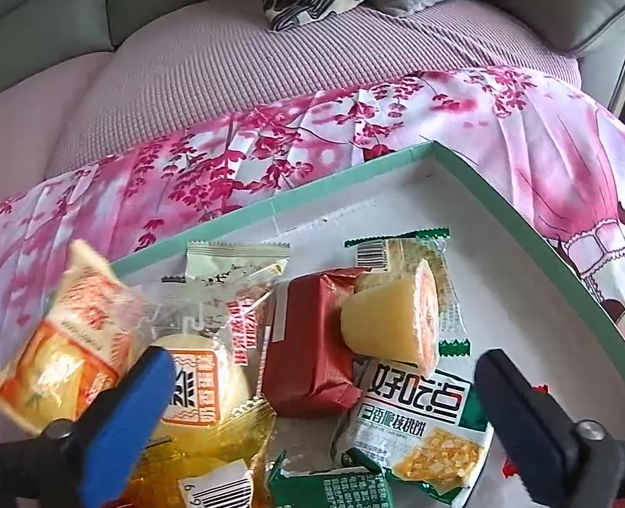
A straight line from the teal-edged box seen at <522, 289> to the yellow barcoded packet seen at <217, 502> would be 7.4 inches long.
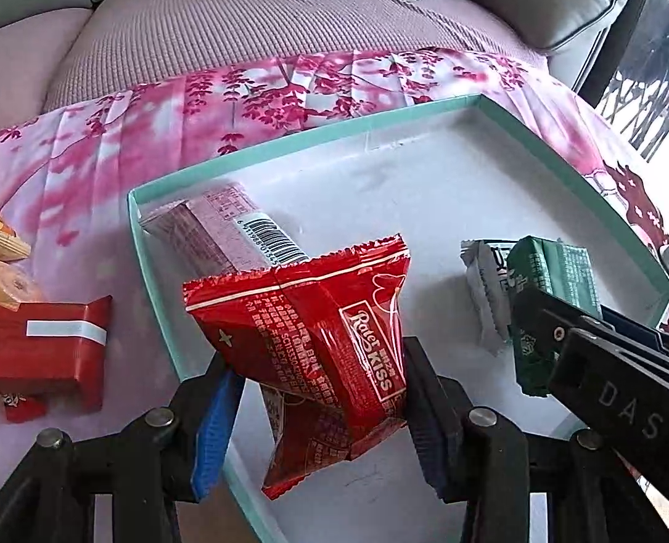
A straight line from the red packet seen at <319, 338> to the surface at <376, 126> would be 8.1 inches long.
